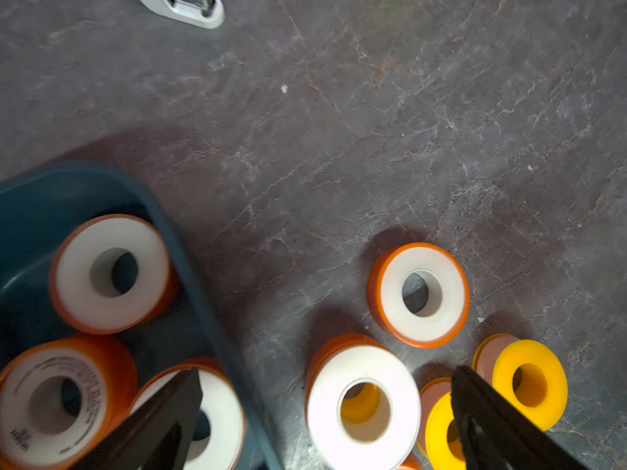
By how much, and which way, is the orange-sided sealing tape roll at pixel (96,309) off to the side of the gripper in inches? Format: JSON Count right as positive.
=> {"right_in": -5.6}
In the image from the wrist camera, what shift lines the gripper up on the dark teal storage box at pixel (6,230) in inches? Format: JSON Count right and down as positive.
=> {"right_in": -7.3, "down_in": -0.7}
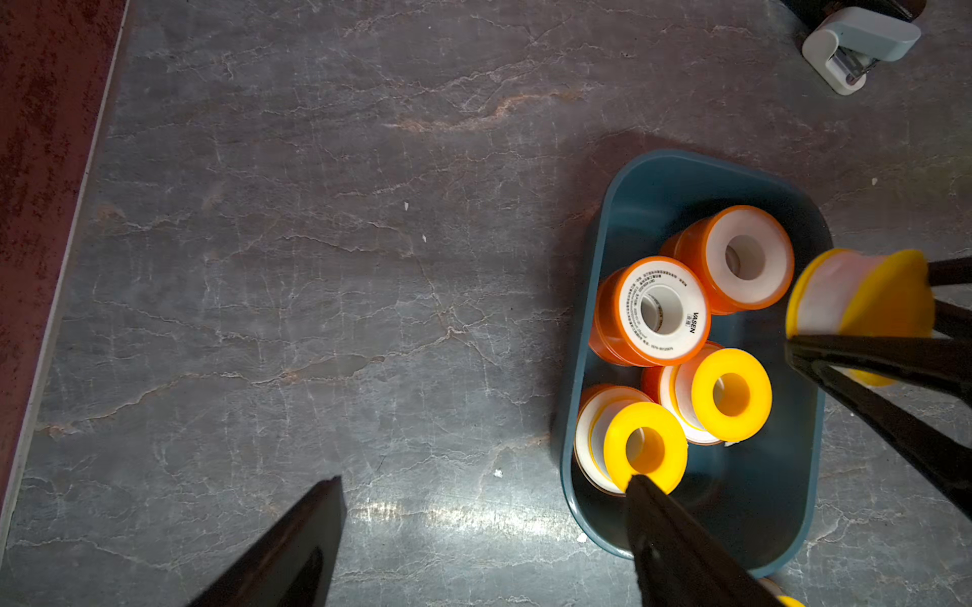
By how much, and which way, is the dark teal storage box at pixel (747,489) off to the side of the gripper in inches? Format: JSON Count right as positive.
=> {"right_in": 7.6}
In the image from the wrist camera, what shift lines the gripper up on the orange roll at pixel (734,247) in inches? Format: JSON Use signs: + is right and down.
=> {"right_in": 7.4, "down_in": -0.3}
